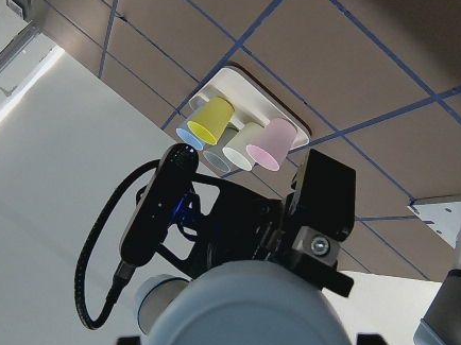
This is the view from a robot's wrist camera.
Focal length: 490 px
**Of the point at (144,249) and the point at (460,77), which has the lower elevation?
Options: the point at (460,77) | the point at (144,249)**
the point at (460,77)

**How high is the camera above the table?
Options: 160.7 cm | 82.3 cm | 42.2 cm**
42.2 cm

